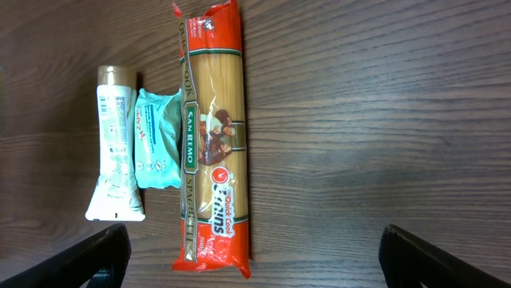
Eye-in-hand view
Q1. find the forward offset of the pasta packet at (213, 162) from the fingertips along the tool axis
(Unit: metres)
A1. 0.171 metres

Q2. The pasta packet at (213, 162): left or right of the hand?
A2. left

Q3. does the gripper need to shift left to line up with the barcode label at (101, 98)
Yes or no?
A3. yes

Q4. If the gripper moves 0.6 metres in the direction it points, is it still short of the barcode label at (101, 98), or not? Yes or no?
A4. no

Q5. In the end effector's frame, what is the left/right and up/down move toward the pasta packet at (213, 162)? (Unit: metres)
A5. 0.043 metres to the left, 0.063 metres down

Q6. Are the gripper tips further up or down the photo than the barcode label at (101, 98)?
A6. down

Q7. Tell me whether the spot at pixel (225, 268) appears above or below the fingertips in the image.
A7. below

